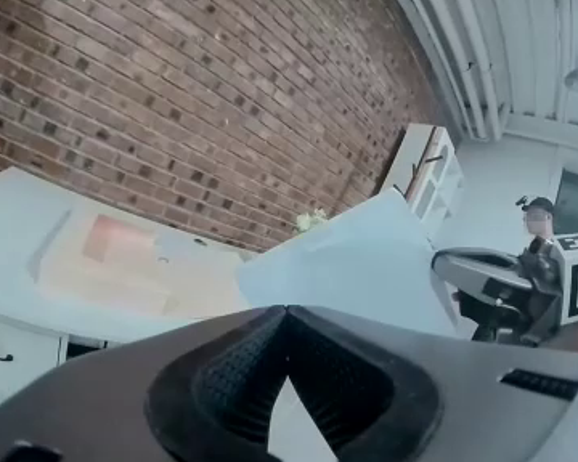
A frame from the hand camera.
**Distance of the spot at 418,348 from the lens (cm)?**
Approximately 7.2 centimetres

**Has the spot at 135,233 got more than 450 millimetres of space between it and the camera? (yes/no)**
Yes

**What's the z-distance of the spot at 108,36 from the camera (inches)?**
Approximately 20.3 inches

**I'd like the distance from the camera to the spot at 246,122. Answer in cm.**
Approximately 93.6 centimetres

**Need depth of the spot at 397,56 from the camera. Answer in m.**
Approximately 1.288 metres

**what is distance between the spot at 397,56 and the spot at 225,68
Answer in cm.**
Approximately 123.5 centimetres

